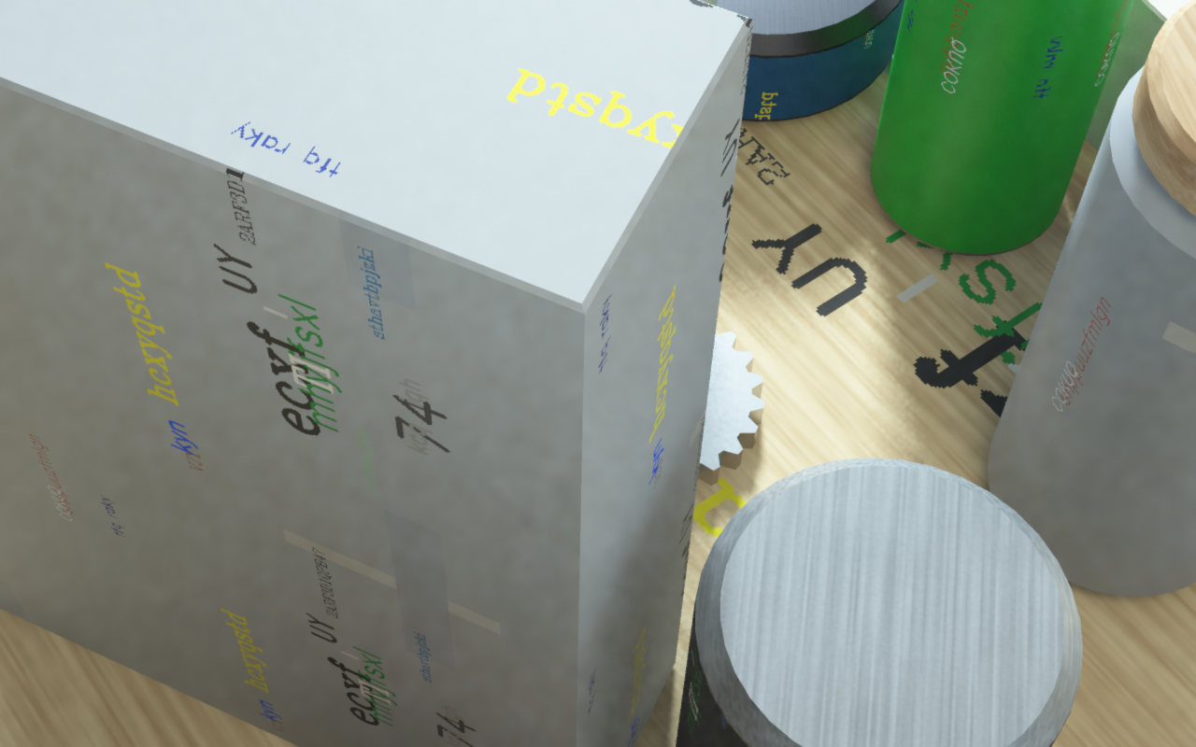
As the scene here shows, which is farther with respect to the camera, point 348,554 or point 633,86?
point 348,554

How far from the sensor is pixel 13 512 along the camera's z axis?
0.394m

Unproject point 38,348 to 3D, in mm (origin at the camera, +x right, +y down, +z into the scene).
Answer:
(-94, -4, 323)

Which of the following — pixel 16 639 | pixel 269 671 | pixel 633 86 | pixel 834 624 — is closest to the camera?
pixel 633 86

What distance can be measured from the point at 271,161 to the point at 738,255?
0.275 meters

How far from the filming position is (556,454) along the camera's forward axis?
0.892 ft

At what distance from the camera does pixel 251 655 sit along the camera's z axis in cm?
39.9

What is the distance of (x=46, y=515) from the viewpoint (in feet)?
1.270

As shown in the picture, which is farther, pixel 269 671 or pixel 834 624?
pixel 269 671

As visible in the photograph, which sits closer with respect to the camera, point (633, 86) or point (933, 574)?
point (633, 86)

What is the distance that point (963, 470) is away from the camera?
47.9 centimetres

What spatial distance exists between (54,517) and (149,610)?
0.032 metres

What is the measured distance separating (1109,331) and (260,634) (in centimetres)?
18.2

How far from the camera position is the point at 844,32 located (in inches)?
20.28

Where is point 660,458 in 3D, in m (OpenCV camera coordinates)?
(0.011, 0.015, 0.328)

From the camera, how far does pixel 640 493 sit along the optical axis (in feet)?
1.060

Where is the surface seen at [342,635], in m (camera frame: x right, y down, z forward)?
(-0.049, 0.050, 0.367)

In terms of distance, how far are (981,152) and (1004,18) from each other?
4.7 centimetres

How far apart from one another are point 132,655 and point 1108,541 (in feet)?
0.736

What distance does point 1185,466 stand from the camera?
403 mm

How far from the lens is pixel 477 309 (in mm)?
250

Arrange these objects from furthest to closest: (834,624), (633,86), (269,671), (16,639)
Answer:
1. (16,639)
2. (269,671)
3. (834,624)
4. (633,86)
